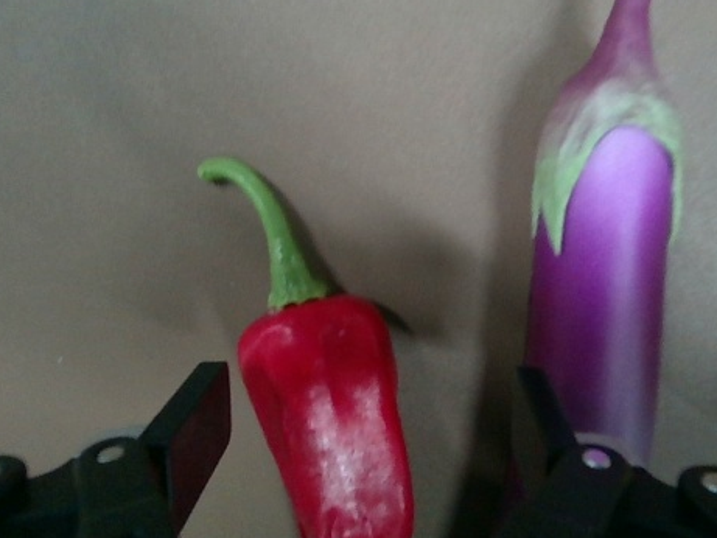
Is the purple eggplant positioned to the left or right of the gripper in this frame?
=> Right
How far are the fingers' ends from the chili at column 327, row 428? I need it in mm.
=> ~13mm
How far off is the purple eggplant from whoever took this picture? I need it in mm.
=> ~143mm
